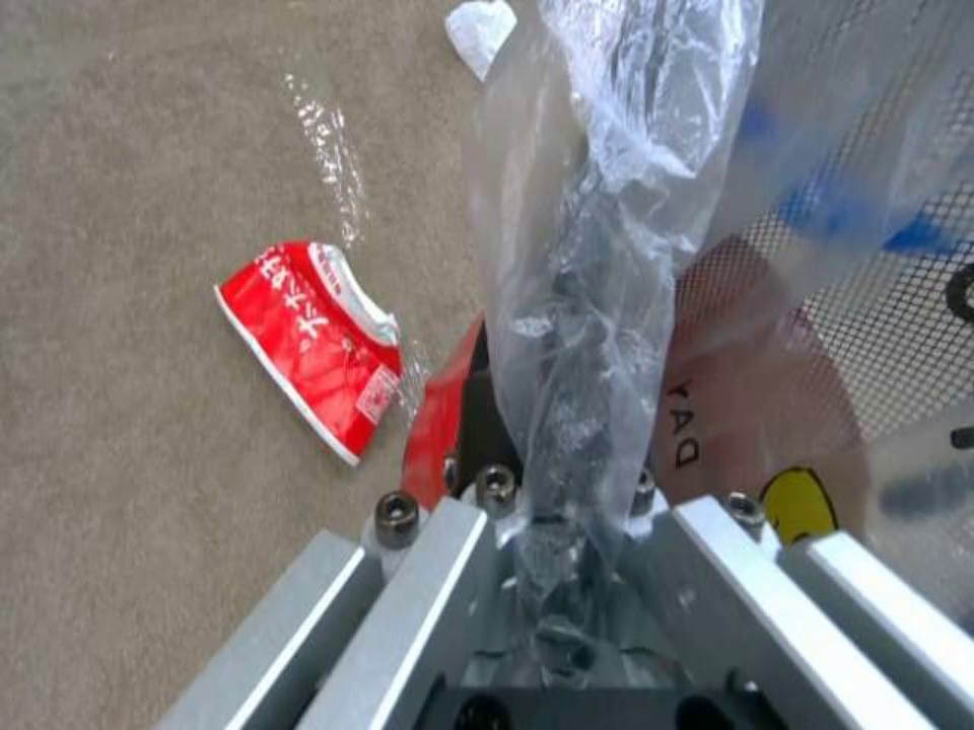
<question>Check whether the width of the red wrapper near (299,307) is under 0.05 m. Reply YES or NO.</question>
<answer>NO</answer>
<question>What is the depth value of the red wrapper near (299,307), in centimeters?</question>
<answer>43.5 cm</answer>
